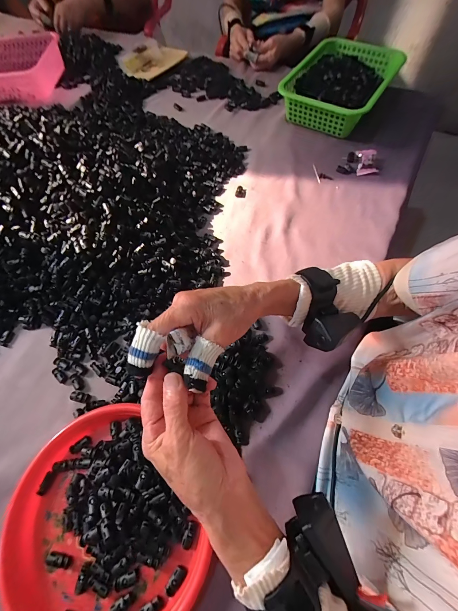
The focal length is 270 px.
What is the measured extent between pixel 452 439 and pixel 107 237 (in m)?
0.51

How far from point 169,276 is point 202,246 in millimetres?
103

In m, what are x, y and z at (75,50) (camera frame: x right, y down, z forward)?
(-0.467, -0.773, 0.810)

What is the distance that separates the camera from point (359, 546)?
28.5 centimetres

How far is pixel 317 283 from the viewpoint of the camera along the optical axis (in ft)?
0.95

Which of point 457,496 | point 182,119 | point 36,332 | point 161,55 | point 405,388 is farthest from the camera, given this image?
point 161,55

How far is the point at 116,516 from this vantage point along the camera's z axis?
326 millimetres

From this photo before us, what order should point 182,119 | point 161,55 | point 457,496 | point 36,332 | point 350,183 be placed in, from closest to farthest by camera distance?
point 457,496
point 36,332
point 350,183
point 182,119
point 161,55

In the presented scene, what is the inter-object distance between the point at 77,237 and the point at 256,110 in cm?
60.0

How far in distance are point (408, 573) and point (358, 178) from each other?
0.65 metres

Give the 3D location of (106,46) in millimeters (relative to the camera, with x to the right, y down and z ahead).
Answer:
(-392, -830, 853)

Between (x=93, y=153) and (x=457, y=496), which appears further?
(x=93, y=153)

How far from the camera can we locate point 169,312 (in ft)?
0.75

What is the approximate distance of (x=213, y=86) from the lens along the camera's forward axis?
761 mm

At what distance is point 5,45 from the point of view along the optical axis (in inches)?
31.44

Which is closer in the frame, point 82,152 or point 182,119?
point 82,152

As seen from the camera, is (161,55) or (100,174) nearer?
(100,174)

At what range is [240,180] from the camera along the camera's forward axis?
0.61 meters

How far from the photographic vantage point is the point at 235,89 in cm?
75.2

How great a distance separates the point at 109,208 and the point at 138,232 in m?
0.06

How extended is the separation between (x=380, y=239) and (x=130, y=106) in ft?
2.43

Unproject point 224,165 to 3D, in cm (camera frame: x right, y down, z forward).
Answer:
(-1.1, -32.1, 61.3)

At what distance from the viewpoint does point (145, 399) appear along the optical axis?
23.7 centimetres
